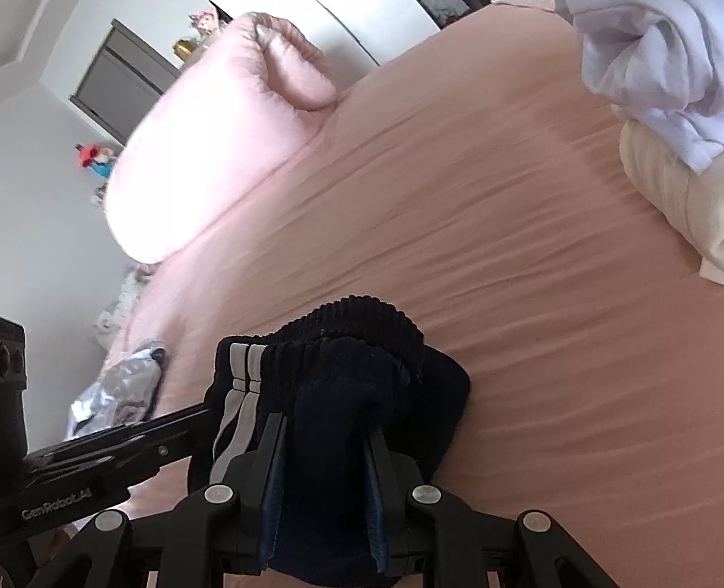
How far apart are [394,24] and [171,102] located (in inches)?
49.47

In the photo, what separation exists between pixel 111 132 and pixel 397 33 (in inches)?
88.01

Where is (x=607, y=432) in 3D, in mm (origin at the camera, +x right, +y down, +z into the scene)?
(101, 52, 115)

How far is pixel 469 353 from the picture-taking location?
0.618ft

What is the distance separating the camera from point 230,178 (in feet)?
2.895

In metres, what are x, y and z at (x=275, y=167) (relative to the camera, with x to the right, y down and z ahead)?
(-0.211, -0.324, 0.867)

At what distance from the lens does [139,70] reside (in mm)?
1892

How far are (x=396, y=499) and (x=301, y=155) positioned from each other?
0.816 metres

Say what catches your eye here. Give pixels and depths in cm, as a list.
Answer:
- grey panel (121, 79): 190.5 cm
- puffy pale-pink quilt (206, 153): 83.8 cm

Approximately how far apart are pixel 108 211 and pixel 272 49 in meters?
0.744

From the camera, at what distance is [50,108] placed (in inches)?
71.01

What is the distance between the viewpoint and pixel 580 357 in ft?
0.476

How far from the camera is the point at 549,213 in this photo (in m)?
0.213

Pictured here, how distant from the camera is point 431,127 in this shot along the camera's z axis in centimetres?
42.3

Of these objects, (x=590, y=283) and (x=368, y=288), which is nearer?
(x=590, y=283)

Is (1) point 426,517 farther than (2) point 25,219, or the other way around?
(2) point 25,219

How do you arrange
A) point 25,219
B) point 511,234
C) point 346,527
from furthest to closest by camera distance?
point 25,219 > point 511,234 > point 346,527

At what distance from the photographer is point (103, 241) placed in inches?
81.79
